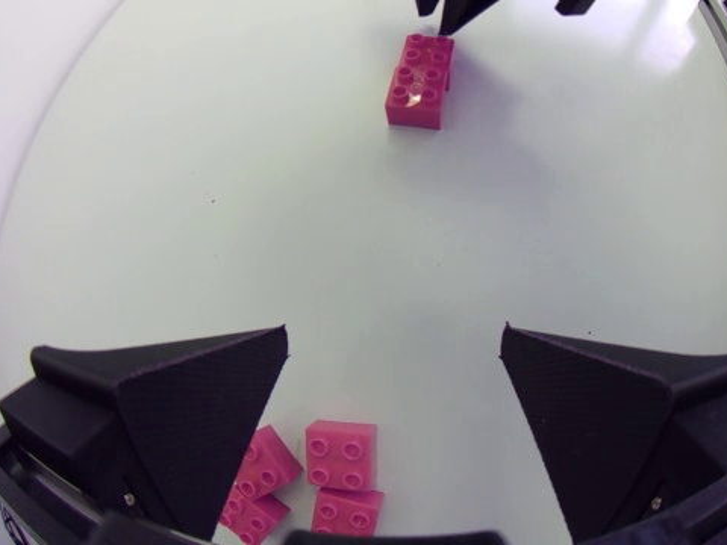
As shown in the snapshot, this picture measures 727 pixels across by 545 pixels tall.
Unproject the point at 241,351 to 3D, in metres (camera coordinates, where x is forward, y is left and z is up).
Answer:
(0.084, 0.032, -0.021)

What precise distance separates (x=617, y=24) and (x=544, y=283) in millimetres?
250

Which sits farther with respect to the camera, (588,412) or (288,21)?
(288,21)

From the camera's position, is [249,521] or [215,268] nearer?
[249,521]

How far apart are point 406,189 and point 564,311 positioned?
4.19 inches

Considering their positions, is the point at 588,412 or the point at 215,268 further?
the point at 215,268

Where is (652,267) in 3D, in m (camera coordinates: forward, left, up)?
(0.147, -0.165, -0.001)

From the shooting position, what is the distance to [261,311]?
0.606 ft

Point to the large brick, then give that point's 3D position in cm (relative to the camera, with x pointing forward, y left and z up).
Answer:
(418, 79), at (17.0, -3.0, 10.8)

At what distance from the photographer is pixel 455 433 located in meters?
0.15

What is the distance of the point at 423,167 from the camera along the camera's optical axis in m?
0.18

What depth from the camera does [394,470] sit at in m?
0.16

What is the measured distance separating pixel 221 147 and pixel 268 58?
8.3 cm

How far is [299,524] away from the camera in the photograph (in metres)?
0.16

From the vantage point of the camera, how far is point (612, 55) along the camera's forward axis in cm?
17.2

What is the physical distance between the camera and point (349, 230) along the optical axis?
7.22 inches

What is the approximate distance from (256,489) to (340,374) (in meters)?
0.08

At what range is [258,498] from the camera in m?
0.15
